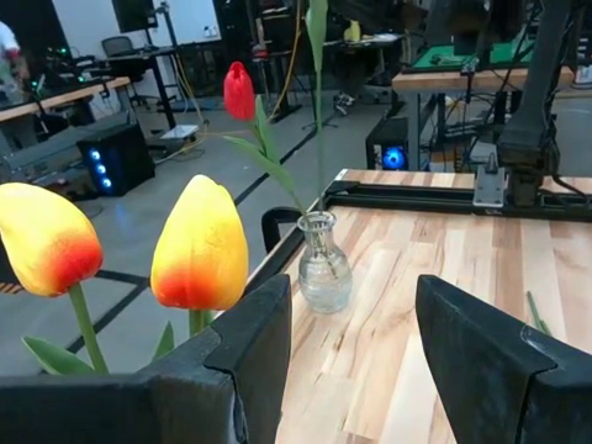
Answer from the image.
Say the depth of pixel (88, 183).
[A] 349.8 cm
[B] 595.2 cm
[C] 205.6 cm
A

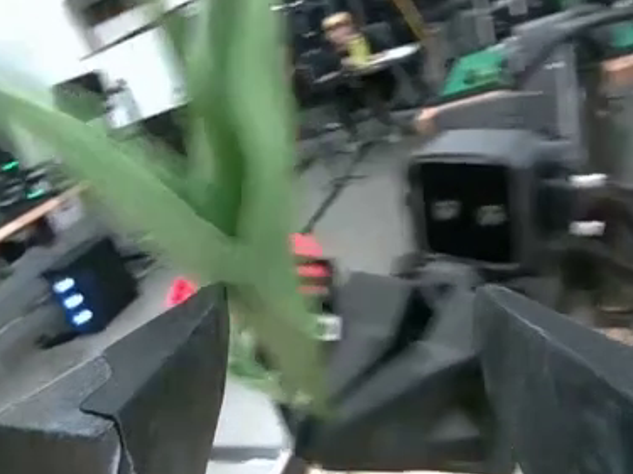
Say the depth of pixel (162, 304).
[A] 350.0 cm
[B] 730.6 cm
A

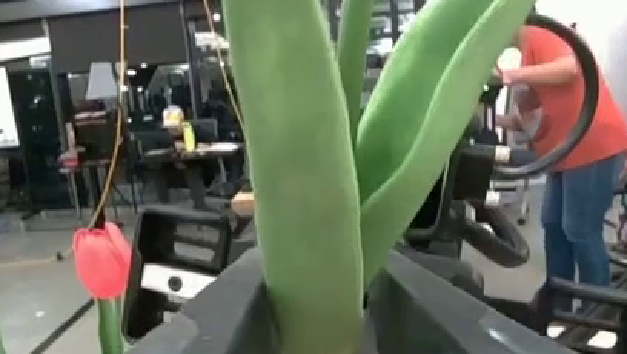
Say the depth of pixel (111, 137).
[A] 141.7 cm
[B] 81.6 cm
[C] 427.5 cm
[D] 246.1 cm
C

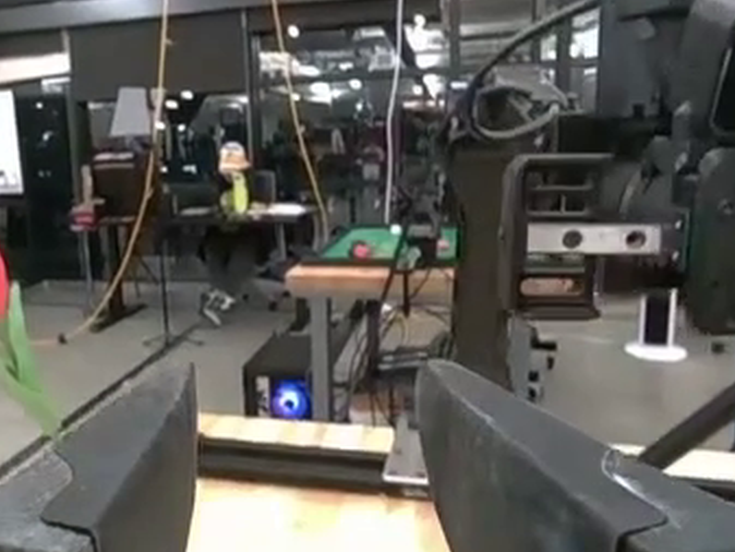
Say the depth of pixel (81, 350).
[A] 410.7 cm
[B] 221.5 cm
A

